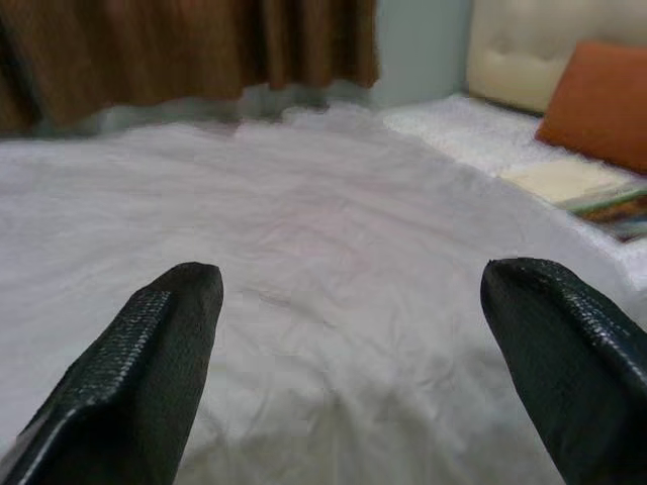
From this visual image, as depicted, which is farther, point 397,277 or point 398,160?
point 398,160

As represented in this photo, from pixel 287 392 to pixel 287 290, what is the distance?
148 mm

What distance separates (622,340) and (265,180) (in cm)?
81.8

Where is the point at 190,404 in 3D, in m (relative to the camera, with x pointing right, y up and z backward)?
(-0.026, -0.031, -0.080)

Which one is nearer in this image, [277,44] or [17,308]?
[17,308]

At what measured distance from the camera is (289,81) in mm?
1132

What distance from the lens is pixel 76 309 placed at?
1.661ft

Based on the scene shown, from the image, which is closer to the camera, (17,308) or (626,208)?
(17,308)

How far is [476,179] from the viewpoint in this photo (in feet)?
2.733

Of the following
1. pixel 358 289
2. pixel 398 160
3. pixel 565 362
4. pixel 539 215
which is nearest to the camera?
pixel 565 362

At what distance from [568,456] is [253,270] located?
51.2cm

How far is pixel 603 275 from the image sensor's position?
56.7 centimetres

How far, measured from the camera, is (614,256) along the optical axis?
598 millimetres

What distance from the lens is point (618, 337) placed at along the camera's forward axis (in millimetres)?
63

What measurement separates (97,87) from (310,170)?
1.958ft

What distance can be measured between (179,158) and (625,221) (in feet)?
2.894

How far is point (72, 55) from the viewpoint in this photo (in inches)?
37.51

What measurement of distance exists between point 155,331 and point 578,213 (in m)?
0.790

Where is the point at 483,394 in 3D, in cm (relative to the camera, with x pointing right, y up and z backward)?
(17.5, -16.9, -45.6)

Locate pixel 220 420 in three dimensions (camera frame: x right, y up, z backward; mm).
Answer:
(-98, -166, -382)

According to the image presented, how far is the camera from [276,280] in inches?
20.96

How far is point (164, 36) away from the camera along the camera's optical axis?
991 mm

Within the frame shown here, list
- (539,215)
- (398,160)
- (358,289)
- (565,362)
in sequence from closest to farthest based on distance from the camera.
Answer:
1. (565,362)
2. (358,289)
3. (539,215)
4. (398,160)
